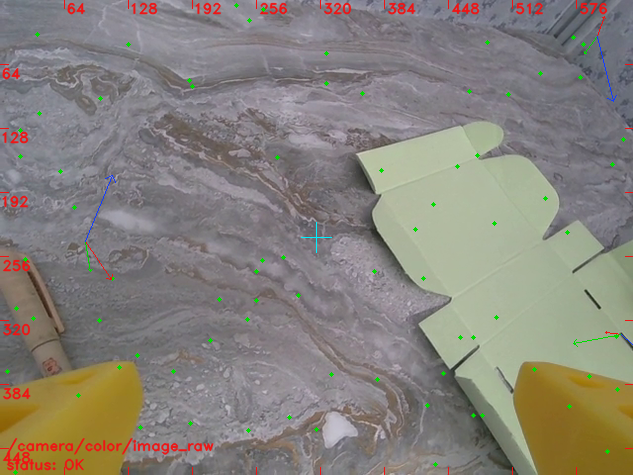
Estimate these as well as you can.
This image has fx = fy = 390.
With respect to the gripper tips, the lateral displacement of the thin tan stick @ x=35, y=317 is fifteen centimetres to the left.
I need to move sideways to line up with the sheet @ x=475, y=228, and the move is thirteen centimetres to the right.
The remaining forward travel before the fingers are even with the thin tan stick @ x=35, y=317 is nine centimetres.
